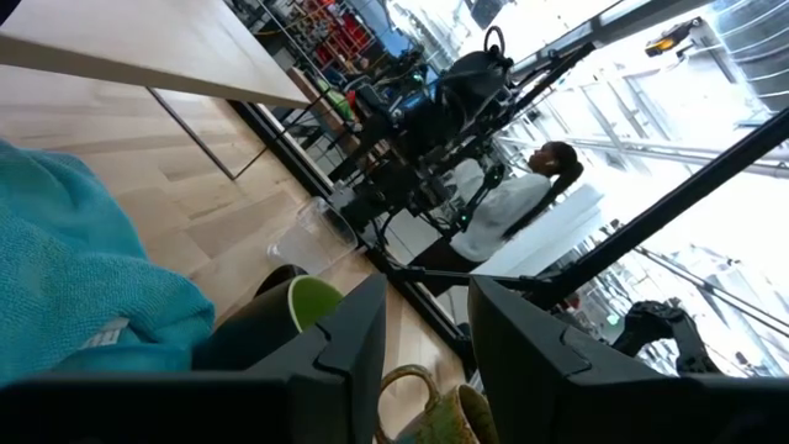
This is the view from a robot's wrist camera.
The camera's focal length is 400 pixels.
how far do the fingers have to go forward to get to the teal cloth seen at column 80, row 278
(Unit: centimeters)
Approx. 9.9 cm.
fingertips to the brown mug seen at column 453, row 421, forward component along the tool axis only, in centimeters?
Roughly 15.4 cm.
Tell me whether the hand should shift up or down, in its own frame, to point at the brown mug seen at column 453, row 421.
For pointing at the brown mug seen at column 453, row 421, the required vertical shift in the gripper frame is down.
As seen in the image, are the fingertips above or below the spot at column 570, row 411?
In the image, the fingertips are above the spot at column 570, row 411.
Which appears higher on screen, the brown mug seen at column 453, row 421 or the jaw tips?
The jaw tips are higher in the picture.
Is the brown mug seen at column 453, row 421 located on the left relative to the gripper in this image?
no
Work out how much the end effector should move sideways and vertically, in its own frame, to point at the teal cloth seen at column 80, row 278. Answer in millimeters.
Move the gripper 186 mm left and 47 mm down.
